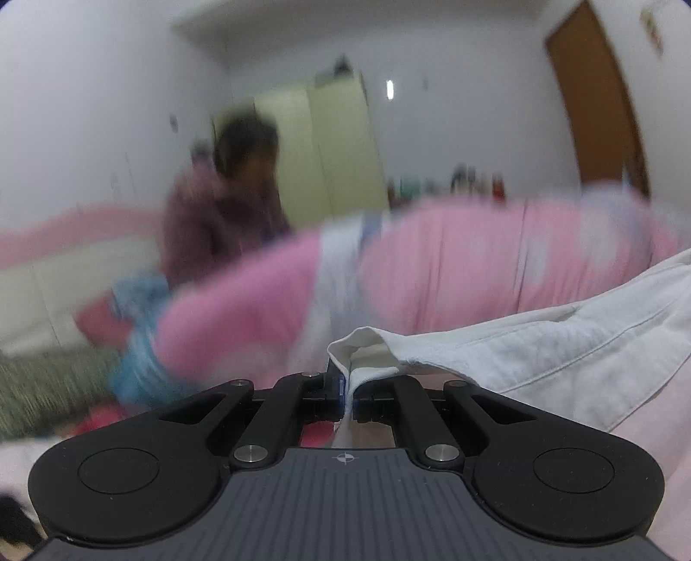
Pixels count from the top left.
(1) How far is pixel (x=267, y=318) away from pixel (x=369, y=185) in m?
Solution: 1.58
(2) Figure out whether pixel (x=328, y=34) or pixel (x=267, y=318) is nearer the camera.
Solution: pixel (x=267, y=318)
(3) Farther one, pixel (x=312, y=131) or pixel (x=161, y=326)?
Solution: pixel (x=312, y=131)
